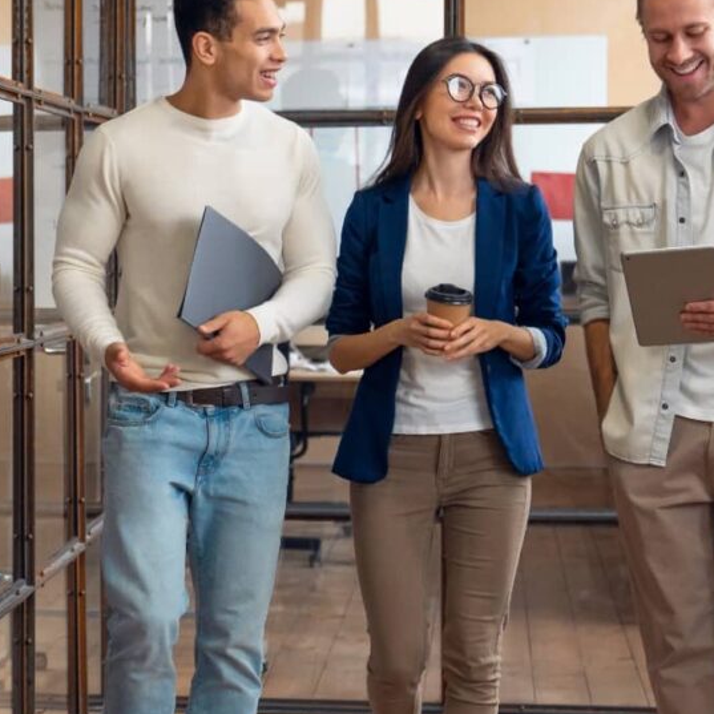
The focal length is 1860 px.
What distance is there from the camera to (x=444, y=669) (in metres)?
3.31

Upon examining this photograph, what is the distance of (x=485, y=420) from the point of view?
317cm

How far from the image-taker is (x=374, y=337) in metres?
3.11

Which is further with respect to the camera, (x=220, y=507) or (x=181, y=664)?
(x=181, y=664)

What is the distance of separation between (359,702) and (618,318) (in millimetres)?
1689

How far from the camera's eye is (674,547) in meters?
3.17

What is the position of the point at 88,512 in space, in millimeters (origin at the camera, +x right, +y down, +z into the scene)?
(-576, 334, 3977)

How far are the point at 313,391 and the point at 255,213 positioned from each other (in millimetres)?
2144

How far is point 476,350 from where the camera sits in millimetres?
3060

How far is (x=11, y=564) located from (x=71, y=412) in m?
0.60

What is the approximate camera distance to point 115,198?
10.4ft

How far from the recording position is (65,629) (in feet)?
12.5

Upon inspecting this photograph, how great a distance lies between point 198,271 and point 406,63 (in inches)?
64.1

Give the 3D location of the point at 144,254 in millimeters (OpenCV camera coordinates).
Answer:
(-364, -176, 3181)

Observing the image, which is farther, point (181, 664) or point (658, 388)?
point (181, 664)

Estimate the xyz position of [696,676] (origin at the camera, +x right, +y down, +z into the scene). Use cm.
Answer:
(57, 54, 319)

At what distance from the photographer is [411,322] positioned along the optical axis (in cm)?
305

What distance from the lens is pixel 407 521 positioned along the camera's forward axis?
320cm

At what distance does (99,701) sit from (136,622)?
3.71 ft

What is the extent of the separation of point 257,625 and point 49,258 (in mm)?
837
